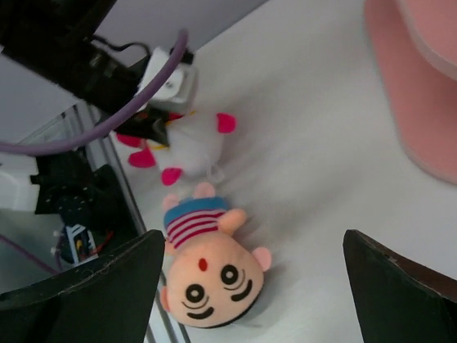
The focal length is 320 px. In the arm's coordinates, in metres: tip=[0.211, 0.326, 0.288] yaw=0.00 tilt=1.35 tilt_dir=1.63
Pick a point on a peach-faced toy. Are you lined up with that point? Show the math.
Peach-faced toy: at (215, 277)
Spot straight below the gripper: (316, 310)
Gap right in the picture ≈ -0.099 m
Gap up in the picture ≈ 0.029 m
Picture right, in the arm's axes = (cos(yaw), sin(yaw)) = (cos(0.00), sin(0.00)) = (1.000, 0.000)
Picture up, in the arm's axes = (-sin(yaw), cos(yaw)) = (0.000, 1.000)
Move = gap right × picture right + gap up × picture up = -0.099 × (1.000, 0.000) + 0.029 × (0.000, 1.000) = (-0.099, 0.029) m
New position = tip + move = (0.211, 0.326) + (-0.099, 0.029) = (0.112, 0.355) m
Distance to move = √((-0.099)² + 0.029²) = 0.103 m
Lined up (within 0.02 m)? 0.103 ≥ 0.02, so no
